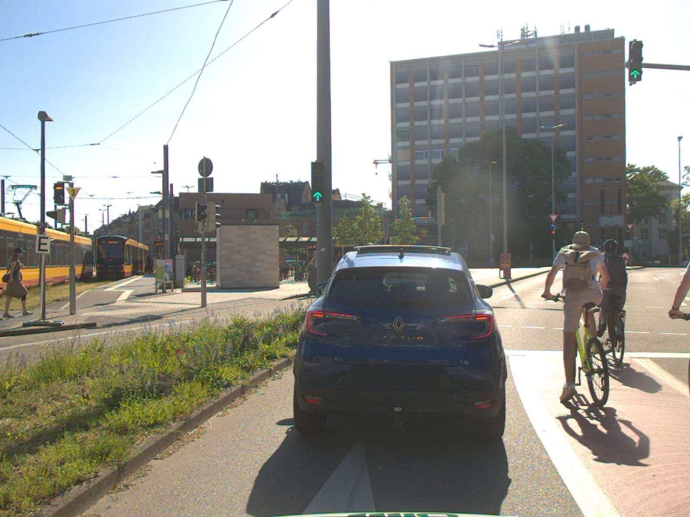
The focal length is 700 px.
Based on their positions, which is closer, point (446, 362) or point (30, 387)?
point (446, 362)

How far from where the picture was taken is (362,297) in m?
5.49

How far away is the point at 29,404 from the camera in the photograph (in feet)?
20.9

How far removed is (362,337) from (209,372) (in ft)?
9.12

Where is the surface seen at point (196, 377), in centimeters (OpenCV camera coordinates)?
(-167, 127, 786)

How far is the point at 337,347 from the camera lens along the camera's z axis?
5428mm

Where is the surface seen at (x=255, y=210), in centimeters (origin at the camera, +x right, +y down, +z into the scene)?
(-906, -466, 7043)

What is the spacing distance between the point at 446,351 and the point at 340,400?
0.88 metres

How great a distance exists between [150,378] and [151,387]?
189 mm

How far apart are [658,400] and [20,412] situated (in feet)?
20.7

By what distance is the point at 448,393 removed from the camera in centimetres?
518

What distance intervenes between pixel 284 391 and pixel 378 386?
259 centimetres

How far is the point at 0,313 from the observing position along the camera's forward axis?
70.1ft

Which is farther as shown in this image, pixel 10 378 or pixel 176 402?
pixel 10 378

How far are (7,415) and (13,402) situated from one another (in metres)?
0.56

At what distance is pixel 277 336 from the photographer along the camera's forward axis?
11.1m

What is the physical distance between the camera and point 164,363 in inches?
302

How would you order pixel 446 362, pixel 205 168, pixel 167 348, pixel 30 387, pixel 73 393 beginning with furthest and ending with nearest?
pixel 205 168
pixel 167 348
pixel 30 387
pixel 73 393
pixel 446 362

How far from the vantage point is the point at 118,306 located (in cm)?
2211

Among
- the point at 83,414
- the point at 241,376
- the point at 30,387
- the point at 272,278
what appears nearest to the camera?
the point at 83,414

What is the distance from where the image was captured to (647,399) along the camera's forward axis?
292 inches

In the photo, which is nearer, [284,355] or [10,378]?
[10,378]

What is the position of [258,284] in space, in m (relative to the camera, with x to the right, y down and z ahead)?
(-4.01, 1.18, 32.52)
